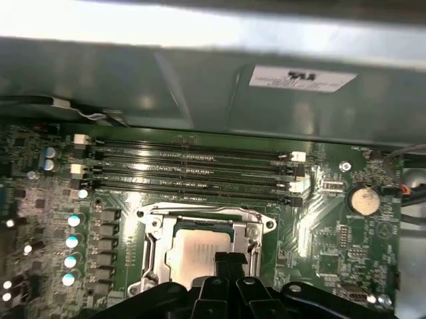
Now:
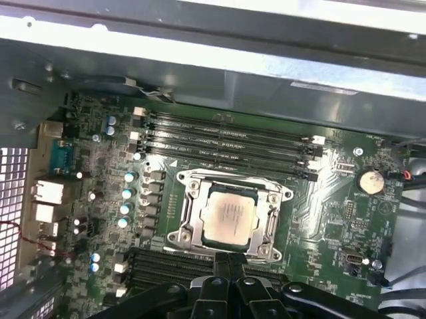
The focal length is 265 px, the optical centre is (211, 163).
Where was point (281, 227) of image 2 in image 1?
[265, 265]
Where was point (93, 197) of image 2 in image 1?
[29, 250]
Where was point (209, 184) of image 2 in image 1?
[174, 220]
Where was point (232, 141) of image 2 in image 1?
[198, 166]
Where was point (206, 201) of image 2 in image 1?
[171, 241]
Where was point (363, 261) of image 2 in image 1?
[368, 299]
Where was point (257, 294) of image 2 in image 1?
on the gripper
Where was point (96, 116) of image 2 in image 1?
[32, 149]
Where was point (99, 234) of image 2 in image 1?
[40, 296]
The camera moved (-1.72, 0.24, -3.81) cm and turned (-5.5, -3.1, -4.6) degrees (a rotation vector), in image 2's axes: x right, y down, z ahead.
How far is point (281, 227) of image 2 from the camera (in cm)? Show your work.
Same point in image 1: (265, 265)
Lens distortion: small
Without the rotation = (265, 265) rotated by (5.5, 3.1, 4.6) degrees = (271, 242)
Disparity in y = 242 − 227 = 15 px
Pixels from centre = 242 − 163 = 79 px
Depth = (focal length × move down − pixels from centre × move ahead) / disparity = (265 × 0.24 − 79 × (-3.81)) / 15 = (63.6 − (-300.99)) / 15 = 364.59 / 15 = 24.3 cm
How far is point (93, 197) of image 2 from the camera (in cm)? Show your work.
Same point in image 1: (29, 250)
Lens distortion: small
Without the rotation = (29, 250) rotated by (5.5, 3.1, 4.6) degrees = (48, 207)
Disparity in x = 48 − 93 = -45 px
Pixels from centre = 48 − 211 = -163 px
Depth = (focal length × move right − pixels from centre × move ahead) / disparity = (265 × (-1.72) − (-163) × (-3.81)) / (-45) = (-455.8 − 621.03) / (-45) = -1076.83 / (-45) = 23.9 cm
